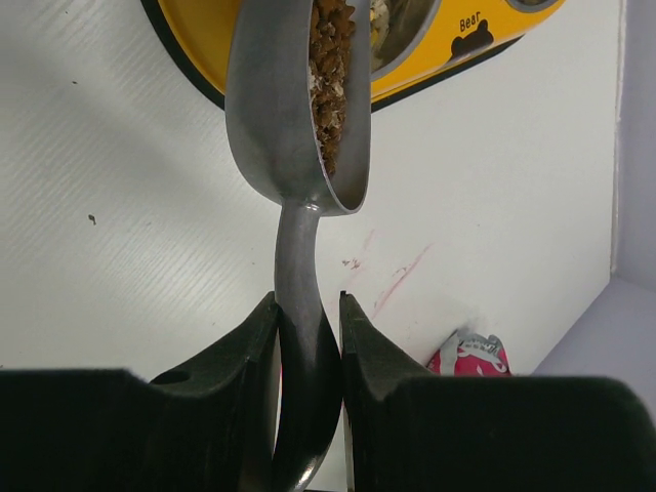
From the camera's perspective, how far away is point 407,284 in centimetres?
47.3

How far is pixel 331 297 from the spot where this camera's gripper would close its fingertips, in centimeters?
25.7

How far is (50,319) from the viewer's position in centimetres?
25.4

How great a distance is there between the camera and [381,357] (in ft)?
0.286

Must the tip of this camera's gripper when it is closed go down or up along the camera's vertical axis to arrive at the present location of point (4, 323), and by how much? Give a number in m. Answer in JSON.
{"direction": "down", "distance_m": 0.025}

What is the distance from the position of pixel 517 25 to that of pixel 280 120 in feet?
0.919

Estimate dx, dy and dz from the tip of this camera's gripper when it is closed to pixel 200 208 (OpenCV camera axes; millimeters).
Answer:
(-84, -48, 129)

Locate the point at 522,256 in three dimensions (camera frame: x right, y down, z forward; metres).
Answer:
(0.297, 0.009, 0.620)

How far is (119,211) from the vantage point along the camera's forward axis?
0.248 meters

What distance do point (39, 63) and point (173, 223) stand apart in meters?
0.113

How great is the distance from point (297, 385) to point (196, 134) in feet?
0.644

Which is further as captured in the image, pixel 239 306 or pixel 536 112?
pixel 536 112

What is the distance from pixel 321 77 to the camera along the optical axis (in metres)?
0.162

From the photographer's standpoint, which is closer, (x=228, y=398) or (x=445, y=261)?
(x=228, y=398)

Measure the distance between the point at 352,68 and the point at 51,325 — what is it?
24.3 centimetres

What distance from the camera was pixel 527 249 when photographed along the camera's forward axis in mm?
617

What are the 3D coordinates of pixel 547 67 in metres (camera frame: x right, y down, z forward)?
(0.236, -0.200, 0.432)

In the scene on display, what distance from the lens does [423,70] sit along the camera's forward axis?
280mm

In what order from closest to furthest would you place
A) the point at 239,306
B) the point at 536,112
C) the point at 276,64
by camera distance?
1. the point at 276,64
2. the point at 239,306
3. the point at 536,112

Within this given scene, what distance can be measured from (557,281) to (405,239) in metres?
0.495

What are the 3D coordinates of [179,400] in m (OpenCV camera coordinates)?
(-0.017, 0.017, 0.045)

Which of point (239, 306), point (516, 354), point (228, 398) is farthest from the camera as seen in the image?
point (516, 354)

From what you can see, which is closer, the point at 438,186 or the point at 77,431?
the point at 77,431

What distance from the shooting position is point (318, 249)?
361 millimetres

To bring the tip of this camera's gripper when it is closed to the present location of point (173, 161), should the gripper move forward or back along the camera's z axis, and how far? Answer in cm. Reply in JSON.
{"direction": "forward", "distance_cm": 10.3}

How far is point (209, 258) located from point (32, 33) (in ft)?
0.542

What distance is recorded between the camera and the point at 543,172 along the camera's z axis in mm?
533
